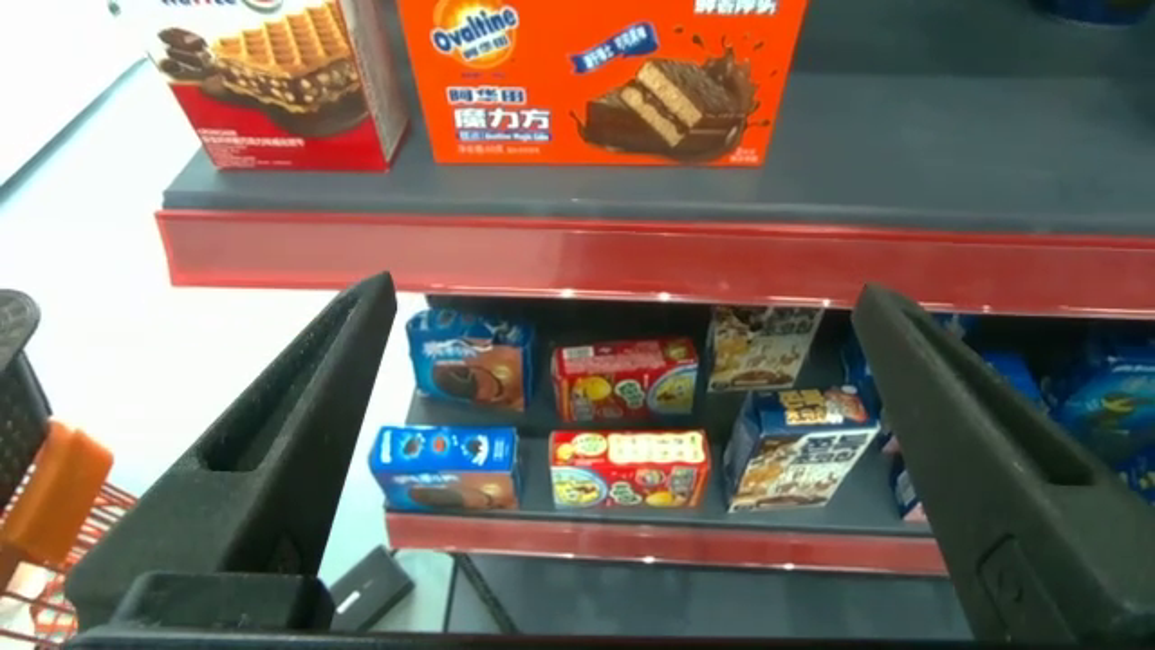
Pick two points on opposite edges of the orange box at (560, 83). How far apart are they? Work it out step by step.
True size ≈ 16.8 cm
Opposite edges: (417, 83), (784, 83)
Apparent size = 784 − 417 = 367 px
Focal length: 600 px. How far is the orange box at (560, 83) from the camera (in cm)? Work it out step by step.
Distance from the camera = focal length × true size ÷ apparent size = 600 × 16.8 ÷ 367 = 27.5 cm
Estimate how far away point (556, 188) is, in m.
0.294
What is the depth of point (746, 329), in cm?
57.9
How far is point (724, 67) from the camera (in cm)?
26.5
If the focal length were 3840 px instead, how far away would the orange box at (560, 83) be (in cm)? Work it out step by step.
Distance from the camera = focal length × true size ÷ apparent size = 3840 × 16.8 ÷ 367 = 175.8 cm
